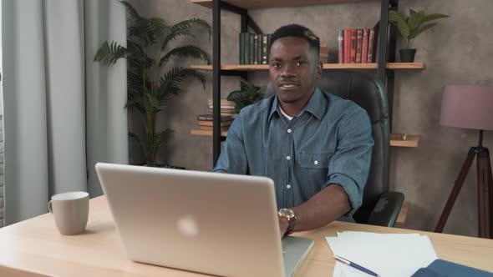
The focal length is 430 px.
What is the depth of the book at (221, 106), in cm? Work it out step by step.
Edges: (208, 106), (234, 106)
Actual size: about 17.0 cm
Size in the image = 234 - 208 = 26 px
Depth = focal length * actual size / size in the image = 430 * 17.0 / 26 = 281.2 cm
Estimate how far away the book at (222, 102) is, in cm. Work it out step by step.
Edges: (207, 102), (234, 102)
Actual size: about 17.3 cm
Size in the image = 234 - 207 = 27 px
Depth = focal length * actual size / size in the image = 430 * 17.3 / 27 = 275.5 cm
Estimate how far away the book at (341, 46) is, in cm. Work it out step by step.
Edges: (341, 29), (340, 63)
Actual size: about 19.3 cm
Size in the image = sqrt((341 - 340)^2 + (63 - 29)^2) = 34 px
Depth = focal length * actual size / size in the image = 430 * 19.3 / 34 = 244.1 cm
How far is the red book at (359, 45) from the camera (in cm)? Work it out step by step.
Edges: (360, 28), (358, 63)
Actual size: about 19.1 cm
Size in the image = sqrt((360 - 358)^2 + (63 - 28)^2) = 35 px
Depth = focal length * actual size / size in the image = 430 * 19.1 / 35 = 234.7 cm
